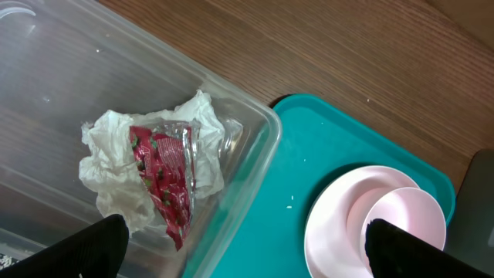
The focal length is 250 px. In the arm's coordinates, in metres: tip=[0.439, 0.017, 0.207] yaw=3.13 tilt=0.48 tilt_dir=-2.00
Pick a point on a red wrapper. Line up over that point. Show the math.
Red wrapper: pixel (164, 144)
Where the gripper would land: (212, 167)
Gap right in the image ≈ -0.048 m
Gap up in the image ≈ 0.025 m
Image right, in the arm's axes = (cos(yaw), sin(yaw)) = (cos(3.13), sin(3.13)) = (-1.000, 0.012)
Image up, in the arm's axes = (-sin(yaw), cos(yaw)) = (-0.012, -1.000)
Move = gap right × image right + gap up × image up = -0.048 × (-1.000, 0.012) + 0.025 × (-0.012, -1.000) = (0.048, -0.026) m
Target = tip + move = (0.439, 0.017) + (0.048, -0.026) = (0.487, -0.009) m
Length of the move = √(0.048² + (-0.026)²) = 0.055 m
Lined up to begin with (within 0.02 m)? 0.055 ≥ 0.02, so no
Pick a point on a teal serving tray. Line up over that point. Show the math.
Teal serving tray: pixel (329, 145)
Where the gripper would land: (212, 167)
Gap right in the image ≈ 0.154 m
Gap up in the image ≈ 0.023 m
Image right, in the arm's axes = (cos(yaw), sin(yaw)) = (cos(3.13), sin(3.13)) = (-1.000, 0.012)
Image up, in the arm's axes = (-sin(yaw), cos(yaw)) = (-0.012, -1.000)
Move = gap right × image right + gap up × image up = 0.154 × (-1.000, 0.012) + 0.023 × (-0.012, -1.000) = (-0.154, -0.021) m
Target = tip + move = (0.439, 0.017) + (-0.154, -0.021) = (0.285, -0.004) m
Length of the move = √((-0.154)² + (-0.021)²) = 0.155 m
Lined up to begin with (within 0.02 m)? 0.155 ≥ 0.02, so no
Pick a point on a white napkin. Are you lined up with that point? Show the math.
White napkin: pixel (109, 174)
Where the gripper would land: (212, 167)
Gap right in the image ≈ -0.103 m
Gap up in the image ≈ -0.005 m
Image right, in the arm's axes = (cos(yaw), sin(yaw)) = (cos(3.13), sin(3.13)) = (-1.000, 0.012)
Image up, in the arm's axes = (-sin(yaw), cos(yaw)) = (-0.012, -1.000)
Move = gap right × image right + gap up × image up = -0.103 × (-1.000, 0.012) + (-0.005) × (-0.012, -1.000) = (0.103, 0.004) m
Target = tip + move = (0.439, 0.017) + (0.103, 0.004) = (0.542, 0.021) m
Length of the move = √(0.103² + 0.004²) = 0.103 m
Lined up (within 0.02 m)? 0.103 ≥ 0.02, so no
